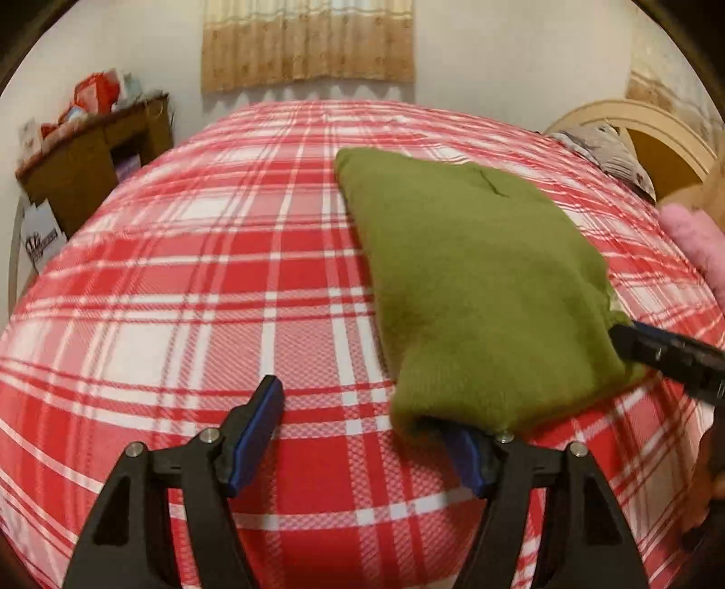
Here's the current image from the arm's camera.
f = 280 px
1. How far back from the lens is point [202, 113] in m?
1.370m
2. Can you tell how far point [177, 391] is from the camera in m?
0.105m
3. Which is the more faraway one, point [587, 338] or point [234, 213]?
point [234, 213]
4. Would point [577, 360] be more than 0.17m from the camera in this shot? Answer yes or no.
no
